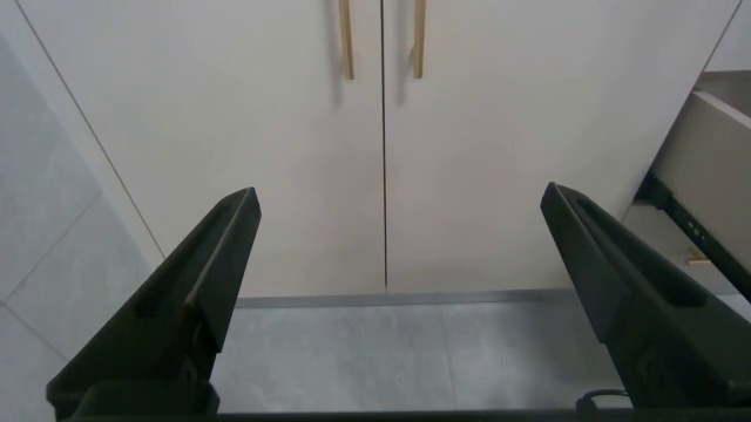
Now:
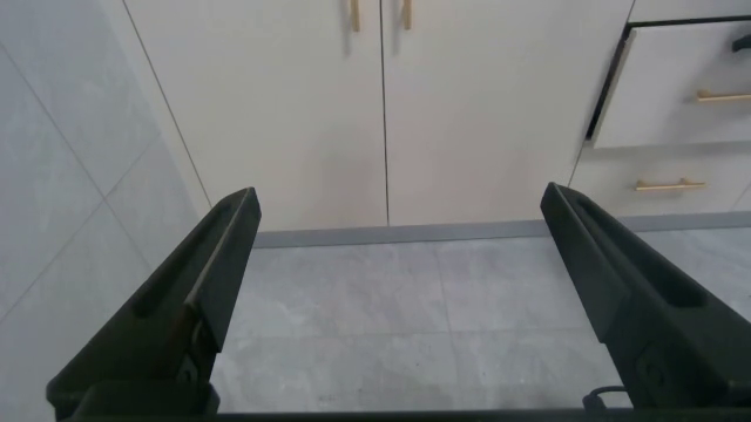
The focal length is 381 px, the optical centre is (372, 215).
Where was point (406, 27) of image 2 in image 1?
[416, 75]
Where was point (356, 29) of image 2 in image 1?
[349, 76]
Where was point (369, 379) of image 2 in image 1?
out of view
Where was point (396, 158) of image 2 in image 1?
[398, 224]
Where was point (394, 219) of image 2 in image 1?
[393, 287]
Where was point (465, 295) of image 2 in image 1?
[477, 380]
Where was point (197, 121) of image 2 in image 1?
[147, 179]
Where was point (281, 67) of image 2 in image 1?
[251, 119]
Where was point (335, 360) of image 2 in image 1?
out of view
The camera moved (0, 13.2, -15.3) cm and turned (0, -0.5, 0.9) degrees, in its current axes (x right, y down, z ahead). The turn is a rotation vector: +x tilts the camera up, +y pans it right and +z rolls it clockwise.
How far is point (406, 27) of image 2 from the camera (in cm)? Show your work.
Match in image 1: (416, 75)
Lens distortion: small
With the camera's turn undone = (416, 75) rotated by (0, 0.5, -0.9) degrees = (417, 74)
Disparity in y = 74 - 27 = 47 px
Pixels from centre = 74 - 215 = -141 px
Depth = (focal length * move down - pixels from centre * move ahead) / disparity = (381 * 13.2 - (-141) * (-15.3)) / 47 = (5029.2 - 2157.3) / 47 = 2871.9 / 47 = 61.1 cm
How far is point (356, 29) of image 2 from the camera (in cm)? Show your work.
Match in image 1: (349, 76)
Lens distortion: small
With the camera's turn undone = (349, 76) rotated by (0, 0.5, -0.9) degrees = (350, 76)
Disparity in y = 76 - 29 = 47 px
Pixels from centre = 76 - 215 = -139 px
Depth = (focal length * move down - pixels from centre * move ahead) / disparity = (381 * 13.2 - (-139) * (-15.3)) / 47 = (5029.2 - 2126.7) / 47 = 2902.5 / 47 = 61.8 cm
